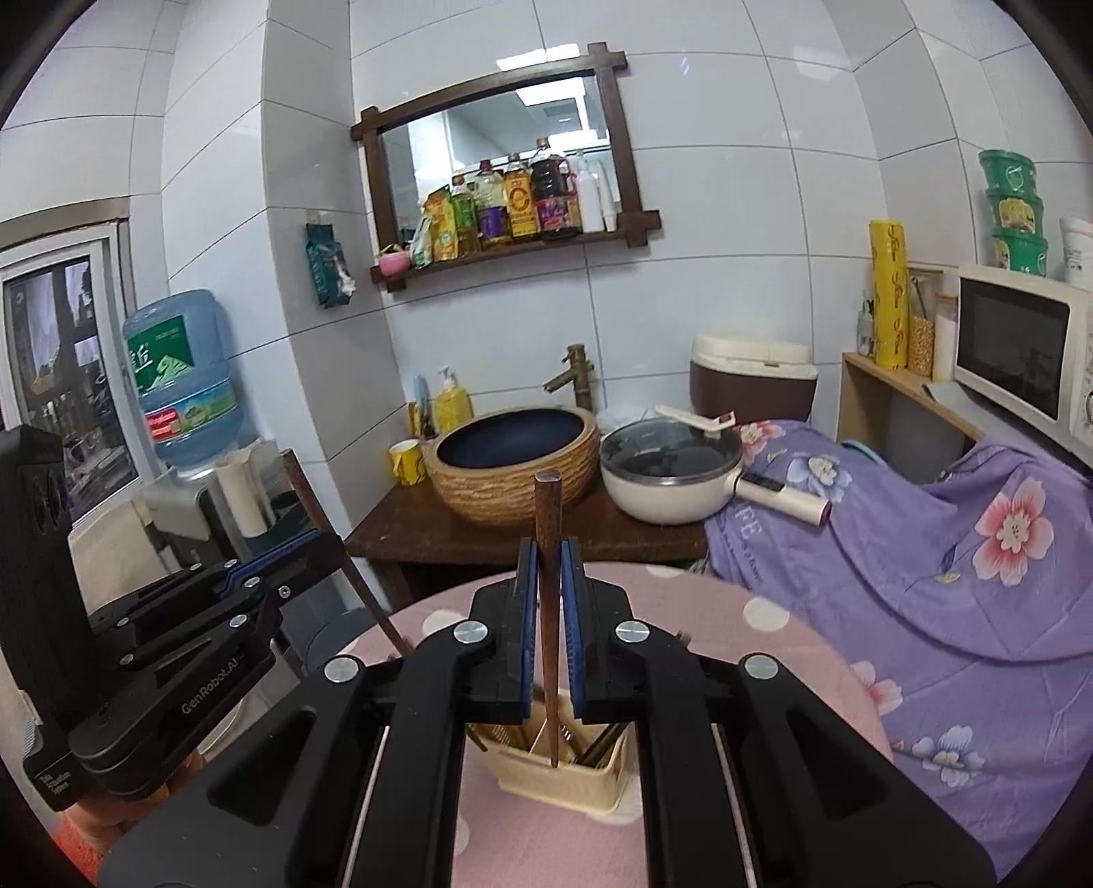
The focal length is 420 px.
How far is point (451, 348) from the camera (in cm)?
113.6
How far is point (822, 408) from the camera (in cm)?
100.8
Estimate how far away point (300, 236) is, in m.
0.765
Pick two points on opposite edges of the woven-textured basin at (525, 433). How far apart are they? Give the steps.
Actual size ≈ 33.9 cm
Edge pixels: (432, 480), (598, 450)
Size in pixels = √((598 − 432)² + (480 − 450)²) = 169 px
